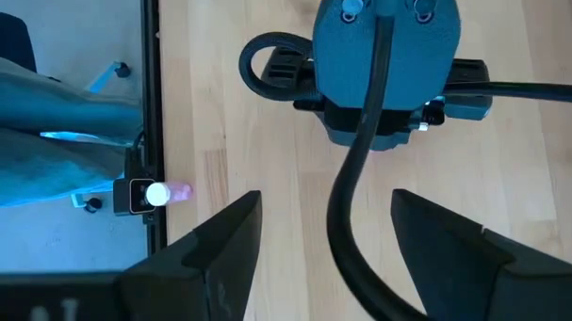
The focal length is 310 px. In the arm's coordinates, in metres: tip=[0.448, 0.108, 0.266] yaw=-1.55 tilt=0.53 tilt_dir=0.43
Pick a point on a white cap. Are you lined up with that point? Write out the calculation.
White cap: at (157, 194)
Going straight down, the gripper lands at: (360, 192)
Gap right in the image ≈ -0.232 m
Gap up in the image ≈ -0.004 m
Image right, in the arm's axes = (cos(yaw), sin(yaw)) = (cos(-1.55), sin(-1.55)) = (0.021, -1.000)
Image up, in the arm's axes = (-sin(yaw), cos(yaw)) = (1.000, 0.021)
Move = gap right * image right + gap up * image up = -0.232 * (0.021, -1.000) + (-0.004) * (1.000, 0.021) = (-0.009, 0.232) m
New position = tip + move = (0.448, 0.108) + (-0.009, 0.232) = (0.439, 0.340) m
Distance to move = sqrt((-0.009)^2 + 0.232^2) = 0.232 m
Lined up (within 0.02 m)? 0.232 >= 0.02, so no
